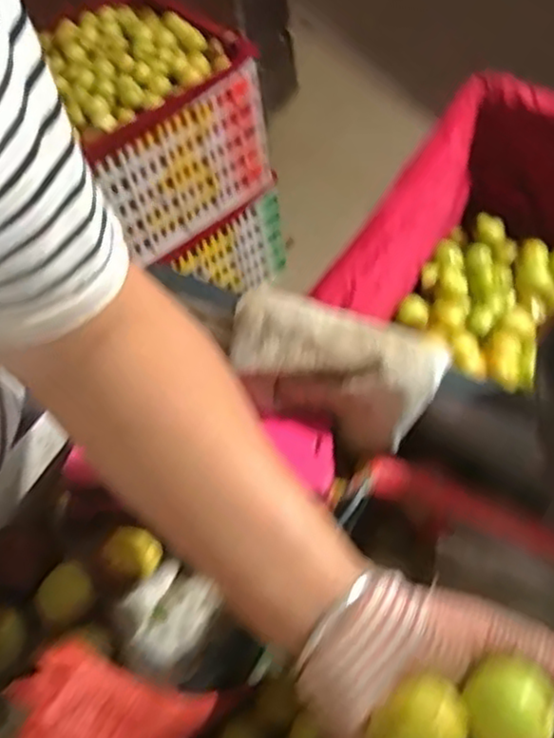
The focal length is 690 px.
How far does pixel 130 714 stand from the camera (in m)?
0.349

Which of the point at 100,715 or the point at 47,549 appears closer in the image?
the point at 100,715

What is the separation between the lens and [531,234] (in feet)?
2.829

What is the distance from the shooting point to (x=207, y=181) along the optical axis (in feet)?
4.230

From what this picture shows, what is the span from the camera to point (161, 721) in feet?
1.149

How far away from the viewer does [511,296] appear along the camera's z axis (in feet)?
2.781

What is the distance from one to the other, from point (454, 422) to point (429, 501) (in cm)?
6.4

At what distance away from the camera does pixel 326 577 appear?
1.155 feet

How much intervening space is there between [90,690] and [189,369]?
0.525ft

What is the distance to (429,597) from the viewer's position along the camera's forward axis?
1.166 ft

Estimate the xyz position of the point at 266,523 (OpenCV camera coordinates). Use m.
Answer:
(-0.003, 0.076, 0.355)

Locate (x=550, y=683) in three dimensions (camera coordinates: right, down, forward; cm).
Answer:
(12.8, 14.5, 32.2)

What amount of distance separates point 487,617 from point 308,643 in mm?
89

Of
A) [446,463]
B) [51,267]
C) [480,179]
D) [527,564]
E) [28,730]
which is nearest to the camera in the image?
[51,267]

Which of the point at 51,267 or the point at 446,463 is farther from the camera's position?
the point at 446,463

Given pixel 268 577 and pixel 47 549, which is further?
pixel 47 549

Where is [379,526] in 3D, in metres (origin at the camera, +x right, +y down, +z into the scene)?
(0.068, 0.100, 0.450)

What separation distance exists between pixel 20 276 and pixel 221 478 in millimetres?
138

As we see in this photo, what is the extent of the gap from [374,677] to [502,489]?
0.515ft

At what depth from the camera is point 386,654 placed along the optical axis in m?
0.343

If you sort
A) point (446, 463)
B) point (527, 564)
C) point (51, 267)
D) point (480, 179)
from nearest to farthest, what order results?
point (51, 267), point (527, 564), point (446, 463), point (480, 179)

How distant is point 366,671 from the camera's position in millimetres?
339

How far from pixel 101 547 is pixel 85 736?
13.3 cm
